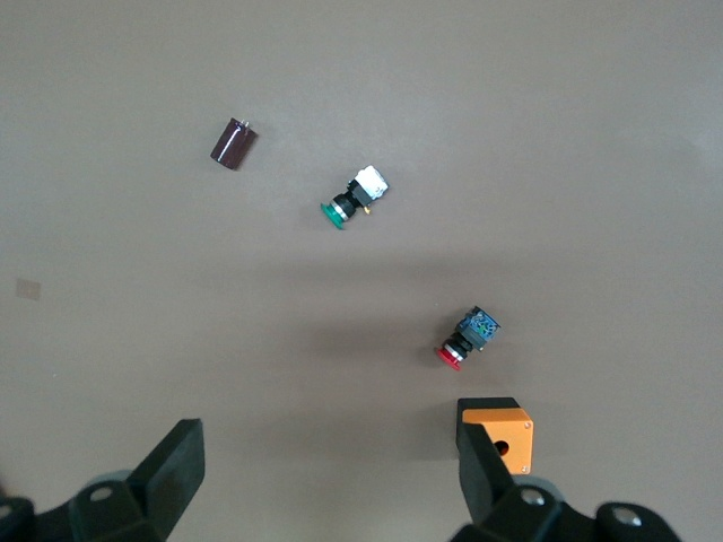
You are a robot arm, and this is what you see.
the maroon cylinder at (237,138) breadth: 1.2 inches
